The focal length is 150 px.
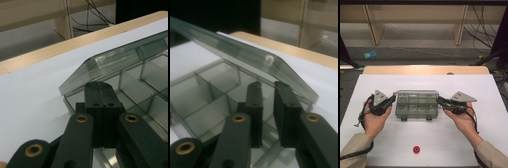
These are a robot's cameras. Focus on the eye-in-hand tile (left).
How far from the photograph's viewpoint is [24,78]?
30.1 cm

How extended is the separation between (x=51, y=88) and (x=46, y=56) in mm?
157

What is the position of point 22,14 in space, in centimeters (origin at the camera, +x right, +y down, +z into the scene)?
(-57.9, -65.1, 141.5)

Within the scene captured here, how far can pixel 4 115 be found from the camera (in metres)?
0.234

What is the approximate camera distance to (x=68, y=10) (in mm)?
1600

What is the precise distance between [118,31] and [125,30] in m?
0.023

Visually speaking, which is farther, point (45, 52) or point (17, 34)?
point (17, 34)

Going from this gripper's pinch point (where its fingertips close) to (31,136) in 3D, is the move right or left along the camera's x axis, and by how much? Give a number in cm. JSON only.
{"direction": "left", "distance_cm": 8.0}

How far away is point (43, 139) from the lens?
0.200 meters

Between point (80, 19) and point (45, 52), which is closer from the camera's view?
point (45, 52)

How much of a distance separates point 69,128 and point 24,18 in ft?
5.337

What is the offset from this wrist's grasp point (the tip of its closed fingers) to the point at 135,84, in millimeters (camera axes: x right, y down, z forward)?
(64, -7, 105)

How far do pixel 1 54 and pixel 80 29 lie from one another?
1.065 metres

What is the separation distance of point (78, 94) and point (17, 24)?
150.7cm

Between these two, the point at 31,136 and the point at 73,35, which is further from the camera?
the point at 73,35

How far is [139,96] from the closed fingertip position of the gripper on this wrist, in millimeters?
127

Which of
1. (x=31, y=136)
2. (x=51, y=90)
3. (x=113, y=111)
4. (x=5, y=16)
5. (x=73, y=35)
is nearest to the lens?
(x=113, y=111)

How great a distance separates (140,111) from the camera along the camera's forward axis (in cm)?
19.8

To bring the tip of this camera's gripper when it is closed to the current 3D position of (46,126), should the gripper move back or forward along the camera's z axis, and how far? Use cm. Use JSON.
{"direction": "forward", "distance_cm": 10.1}

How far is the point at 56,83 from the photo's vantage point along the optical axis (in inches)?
11.14

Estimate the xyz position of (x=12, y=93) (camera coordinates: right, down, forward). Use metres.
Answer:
(-0.128, 0.017, 0.271)

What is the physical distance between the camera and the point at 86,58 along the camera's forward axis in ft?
1.120

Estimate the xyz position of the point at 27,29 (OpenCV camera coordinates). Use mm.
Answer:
(-854, -834, 2300)

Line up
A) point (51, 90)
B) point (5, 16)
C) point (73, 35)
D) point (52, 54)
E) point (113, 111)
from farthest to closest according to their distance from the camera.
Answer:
point (73, 35) → point (5, 16) → point (52, 54) → point (51, 90) → point (113, 111)

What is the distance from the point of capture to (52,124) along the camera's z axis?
8.55 inches

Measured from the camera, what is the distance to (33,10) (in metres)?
1.443

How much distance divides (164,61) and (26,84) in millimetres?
255
